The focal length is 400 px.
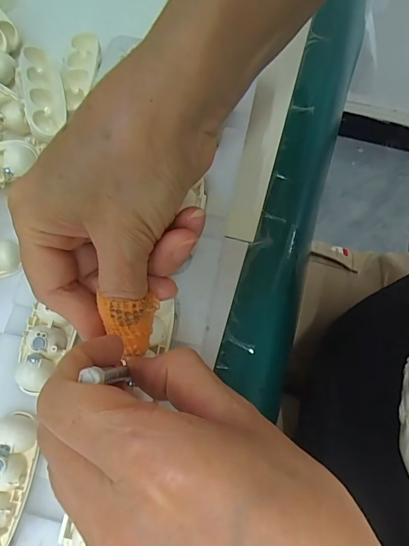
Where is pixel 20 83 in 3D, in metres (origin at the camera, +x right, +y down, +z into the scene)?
(-0.108, -0.111, 0.231)

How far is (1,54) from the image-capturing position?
0.813ft

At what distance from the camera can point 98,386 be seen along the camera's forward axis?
11.1 cm

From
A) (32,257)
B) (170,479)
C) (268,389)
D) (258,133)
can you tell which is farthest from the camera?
(258,133)

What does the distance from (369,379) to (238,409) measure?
22.9 cm

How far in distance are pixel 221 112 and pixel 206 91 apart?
1.5cm

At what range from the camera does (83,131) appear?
0.437ft

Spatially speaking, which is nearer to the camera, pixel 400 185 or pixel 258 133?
pixel 258 133

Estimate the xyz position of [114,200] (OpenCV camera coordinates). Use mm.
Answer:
(-32, -25, 139)

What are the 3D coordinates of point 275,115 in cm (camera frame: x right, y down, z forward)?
(4.6, -10.2, 26.5)

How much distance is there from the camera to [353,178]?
49.21 inches

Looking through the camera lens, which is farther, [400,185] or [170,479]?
[400,185]

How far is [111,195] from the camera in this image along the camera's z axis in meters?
0.138

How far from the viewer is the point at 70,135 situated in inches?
5.38

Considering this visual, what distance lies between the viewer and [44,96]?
0.766 feet

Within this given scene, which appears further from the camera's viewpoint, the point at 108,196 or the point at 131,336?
the point at 131,336

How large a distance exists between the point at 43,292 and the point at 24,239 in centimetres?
2.4

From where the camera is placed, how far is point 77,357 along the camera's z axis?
5.05 inches

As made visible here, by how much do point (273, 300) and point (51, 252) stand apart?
12.7 cm

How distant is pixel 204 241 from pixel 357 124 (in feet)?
3.825

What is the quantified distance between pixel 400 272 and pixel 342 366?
12.8 centimetres

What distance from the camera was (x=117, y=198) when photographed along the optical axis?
0.139 meters

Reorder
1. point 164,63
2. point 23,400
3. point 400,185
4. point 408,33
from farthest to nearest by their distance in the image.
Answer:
point 400,185 → point 408,33 → point 23,400 → point 164,63
